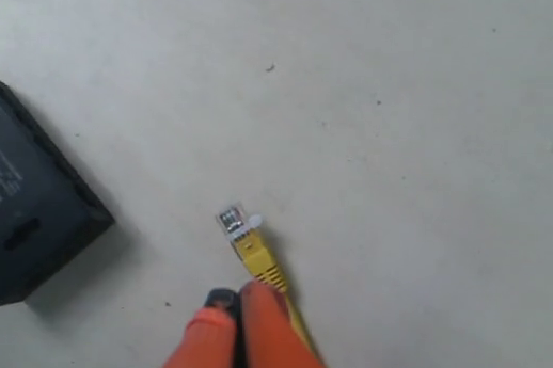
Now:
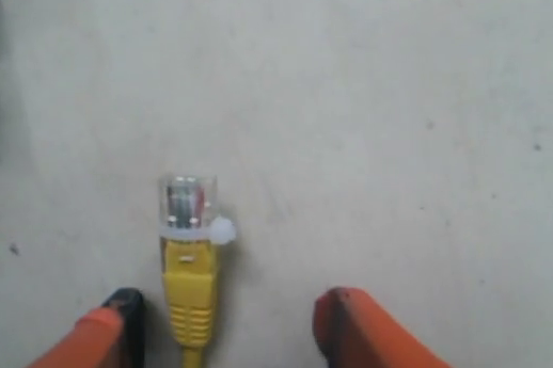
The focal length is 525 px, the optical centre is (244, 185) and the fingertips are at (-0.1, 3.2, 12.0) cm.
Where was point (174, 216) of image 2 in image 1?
[229, 226]
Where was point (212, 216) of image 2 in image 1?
[248, 216]
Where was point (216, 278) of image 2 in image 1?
[270, 252]
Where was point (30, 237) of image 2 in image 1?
[172, 293]
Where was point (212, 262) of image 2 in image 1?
[262, 241]
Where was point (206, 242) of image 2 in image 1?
[251, 231]
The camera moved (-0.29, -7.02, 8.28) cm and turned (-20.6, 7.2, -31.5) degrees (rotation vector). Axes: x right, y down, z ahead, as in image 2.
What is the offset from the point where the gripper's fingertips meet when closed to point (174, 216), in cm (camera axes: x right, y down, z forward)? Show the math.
In image 1: (229, 226)
Lens distortion: small
With the camera's turn undone = (229, 226) rotated by (20.6, -7.2, 31.5) degrees = (196, 8)
Disparity in y = 8 − 216 = -208 px
Pixels from centre = 8 − 185 = -177 px
Depth = (focal length × move down − pixels from centre × move ahead) ÷ disparity = (525 × (-7.02) − (-177) × 8.28) ÷ (-208) = (-3685.5 − (-1465.56)) ÷ (-208) = -2219.94 ÷ (-208) = 10.7 cm
Right of the camera = (x − centre x) × depth ÷ focal length = (174 − 244) × 10.7 ÷ 525 = -1.4 cm
Down from the camera = (y − centre y) × depth ÷ focal length = (216 − 185) × 10.7 ÷ 525 = 0.6 cm
From the fingertips = (right, down, depth) − fingertips = (-1.4, 0.6, 10.7) − (-0.1, 3.2, 12.0) = (-1.3, -2.6, -1.3) cm
Between the fingers? no
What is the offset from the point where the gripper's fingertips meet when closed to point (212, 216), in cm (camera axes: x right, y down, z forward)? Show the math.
In image 1: (248, 216)
Lens distortion: small
With the camera's turn undone = (248, 216) rotated by (20.6, -7.2, 31.5) degrees = (218, 10)
Disparity in y = 10 − 216 = -206 px
Pixels from centre = 10 − 185 = -175 px
Depth = (focal length × move down − pixels from centre × move ahead) ÷ disparity = (525 × (-7.02) − (-175) × 8.28) ÷ (-206) = (-3685.5 − (-1449)) ÷ (-206) = -2236.5 ÷ (-206) = 10.9 cm
Right of the camera = (x − centre x) × depth ÷ focal length = (212 − 244) × 10.9 ÷ 525 = -0.7 cm
Down from the camera = (y − centre y) × depth ÷ focal length = (216 − 185) × 10.9 ÷ 525 = 0.6 cm
From the fingertips = (right, down, depth) − fingertips = (-0.7, 0.6, 10.9) − (-0.1, 3.2, 12.0) = (-0.6, -2.6, -1.1) cm
Between the fingers? no
